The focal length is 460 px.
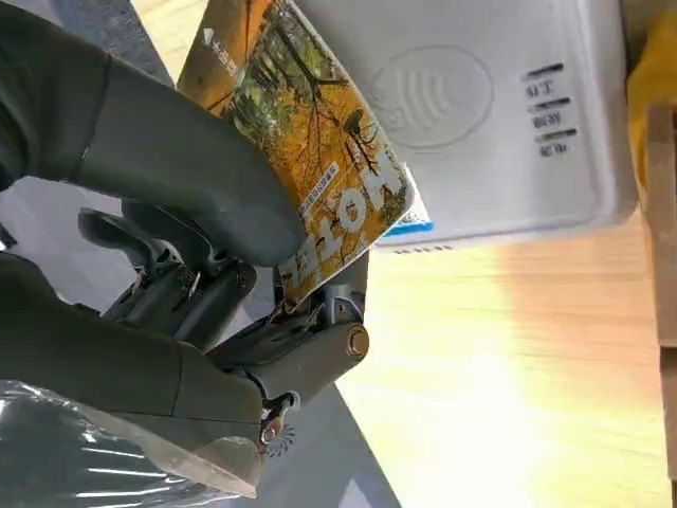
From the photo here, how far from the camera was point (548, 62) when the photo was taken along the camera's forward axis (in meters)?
0.10

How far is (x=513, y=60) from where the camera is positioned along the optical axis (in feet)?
0.35

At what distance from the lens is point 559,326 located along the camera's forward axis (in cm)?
18.8

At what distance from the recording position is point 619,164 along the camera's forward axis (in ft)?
0.38

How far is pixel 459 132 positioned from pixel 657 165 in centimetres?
5.7

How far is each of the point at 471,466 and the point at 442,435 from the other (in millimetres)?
33

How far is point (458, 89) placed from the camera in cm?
11.7

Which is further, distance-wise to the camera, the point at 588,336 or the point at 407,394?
the point at 407,394

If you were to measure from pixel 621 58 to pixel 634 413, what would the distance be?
0.16m

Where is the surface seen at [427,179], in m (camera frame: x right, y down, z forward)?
(0.026, -0.022, 0.136)

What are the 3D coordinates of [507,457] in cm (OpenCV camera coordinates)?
(9.8, 11.8, 26.9)

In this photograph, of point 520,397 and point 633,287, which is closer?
point 633,287

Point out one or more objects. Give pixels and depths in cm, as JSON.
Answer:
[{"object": "white card sensor", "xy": [490, 118], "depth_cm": 11.8}]

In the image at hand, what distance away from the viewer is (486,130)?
12.1 cm

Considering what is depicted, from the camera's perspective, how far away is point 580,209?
0.407ft

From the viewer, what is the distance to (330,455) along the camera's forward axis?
1103 millimetres

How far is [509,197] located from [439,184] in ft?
0.06

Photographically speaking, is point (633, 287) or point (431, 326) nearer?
point (633, 287)
